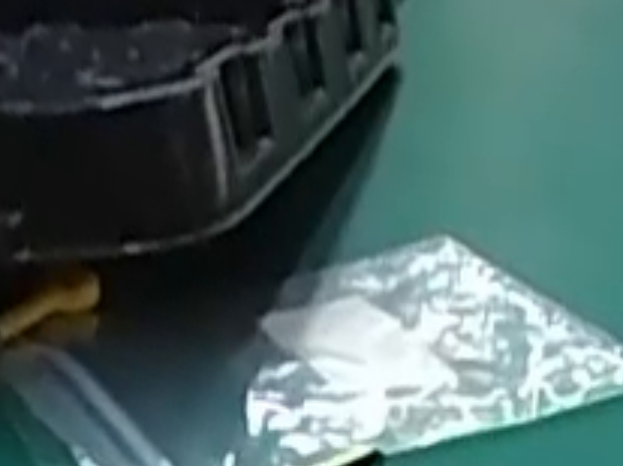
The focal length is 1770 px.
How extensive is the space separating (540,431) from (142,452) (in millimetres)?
83

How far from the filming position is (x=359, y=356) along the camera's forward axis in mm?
402

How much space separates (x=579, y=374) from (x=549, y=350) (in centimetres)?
1.5

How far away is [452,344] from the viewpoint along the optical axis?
415 mm

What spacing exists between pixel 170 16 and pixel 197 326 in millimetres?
252

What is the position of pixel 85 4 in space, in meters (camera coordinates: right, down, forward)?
(-0.082, -0.084, 0.667)

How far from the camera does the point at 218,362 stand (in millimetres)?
395

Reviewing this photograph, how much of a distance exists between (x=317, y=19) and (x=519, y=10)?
367mm

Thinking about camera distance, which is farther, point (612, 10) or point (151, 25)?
point (612, 10)

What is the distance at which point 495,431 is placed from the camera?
1.208 ft

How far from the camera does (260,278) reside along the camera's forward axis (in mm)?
447

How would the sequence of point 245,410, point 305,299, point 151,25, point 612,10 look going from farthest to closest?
point 612,10 > point 151,25 > point 305,299 > point 245,410

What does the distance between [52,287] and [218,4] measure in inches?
9.71

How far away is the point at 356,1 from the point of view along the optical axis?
0.572m

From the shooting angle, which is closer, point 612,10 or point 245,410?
point 245,410

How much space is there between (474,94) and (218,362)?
0.489 meters

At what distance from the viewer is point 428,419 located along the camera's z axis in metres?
0.379

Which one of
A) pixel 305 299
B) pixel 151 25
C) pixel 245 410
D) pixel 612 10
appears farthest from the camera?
pixel 612 10

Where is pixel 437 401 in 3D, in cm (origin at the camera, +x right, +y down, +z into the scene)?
(2.8, 3.7, 38.7)

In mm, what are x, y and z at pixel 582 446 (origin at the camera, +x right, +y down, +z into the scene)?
(56, 45, 366)

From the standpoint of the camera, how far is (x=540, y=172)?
886 mm

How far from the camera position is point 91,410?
0.368m
